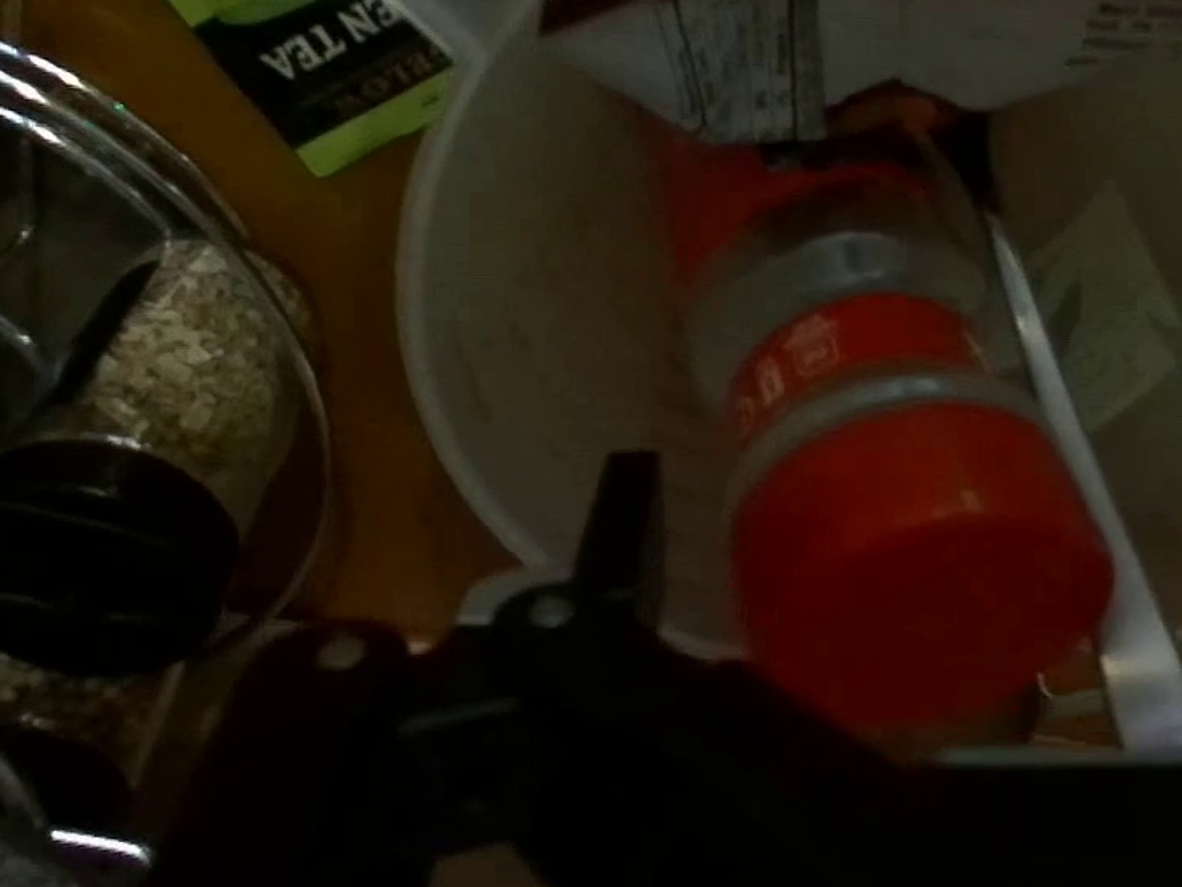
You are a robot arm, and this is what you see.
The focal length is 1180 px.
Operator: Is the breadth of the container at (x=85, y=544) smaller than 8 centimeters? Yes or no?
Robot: yes
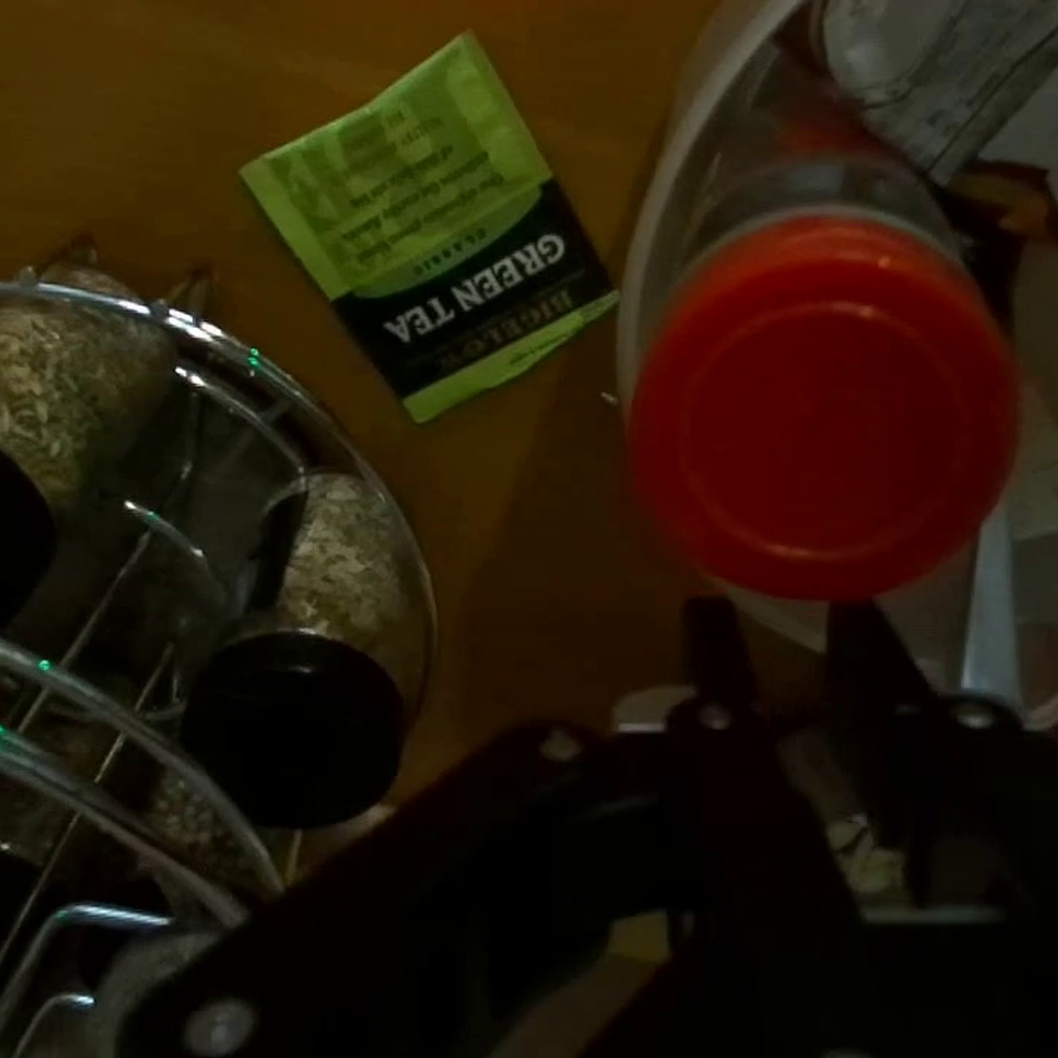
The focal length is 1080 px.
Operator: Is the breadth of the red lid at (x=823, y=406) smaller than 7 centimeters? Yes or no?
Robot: yes
